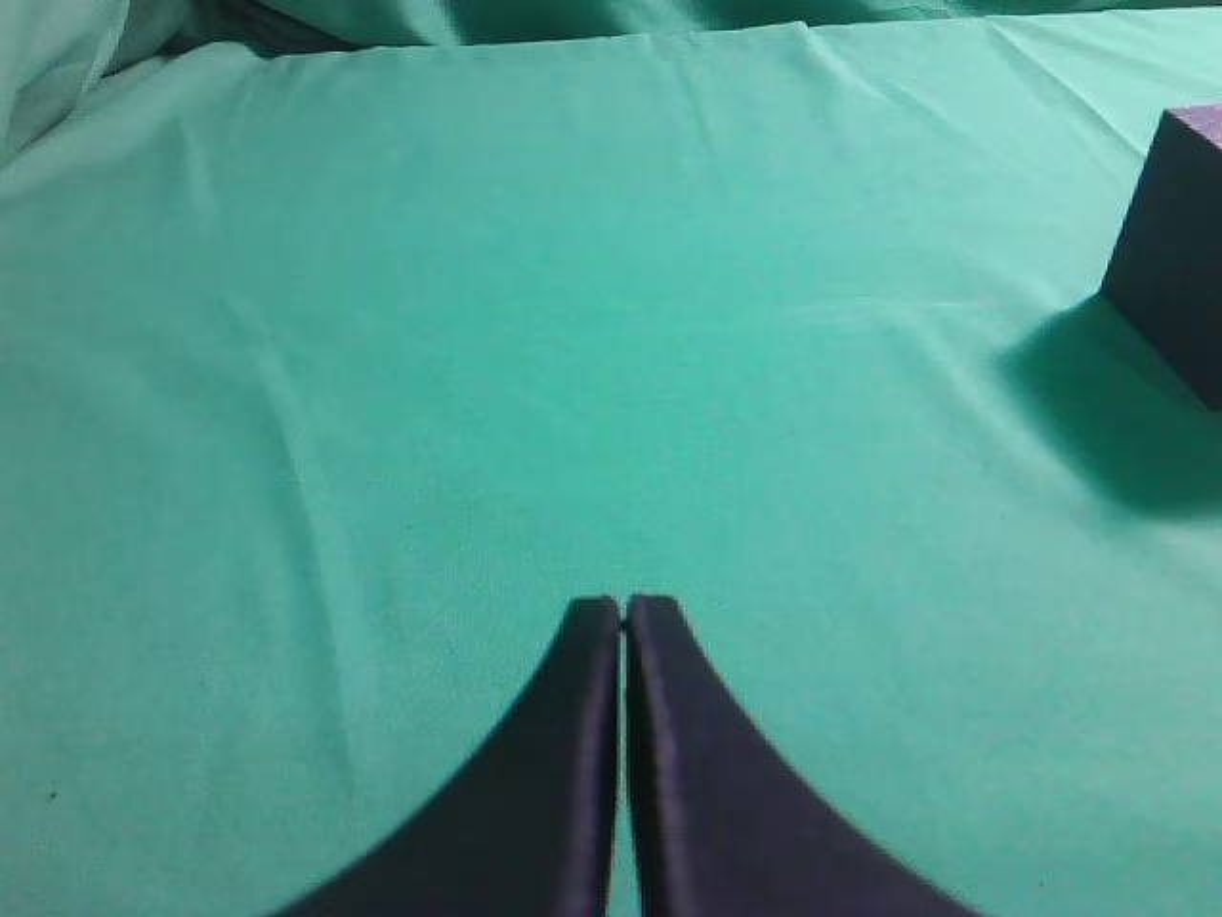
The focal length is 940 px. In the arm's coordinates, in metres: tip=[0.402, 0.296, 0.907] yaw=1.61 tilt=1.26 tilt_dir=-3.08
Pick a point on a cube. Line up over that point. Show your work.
Cube: pixel (1177, 241)
Going straight down, the gripper lands: below the image
Gap right in the image ≈ 0.193 m
Gap up in the image ≈ 0.236 m
Image right, in the arm's axes = (cos(yaw), sin(yaw)) = (cos(1.61), sin(1.61)) = (-0.039, 0.999)
Image up, in the arm's axes = (-sin(yaw), cos(yaw)) = (-0.999, -0.039)
Move = gap right * image right + gap up * image up = 0.193 * (-0.039, 0.999) + 0.236 * (-0.999, -0.039) = (-0.243, 0.184) m
Goal = tip + move = (0.402, 0.296) + (-0.243, 0.184) = (0.159, 0.480) m
Distance to move = sqrt((-0.243)^2 + 0.184^2) = 0.305 m
Already lined up (within 0.02 m)? 0.305 >= 0.02, so no
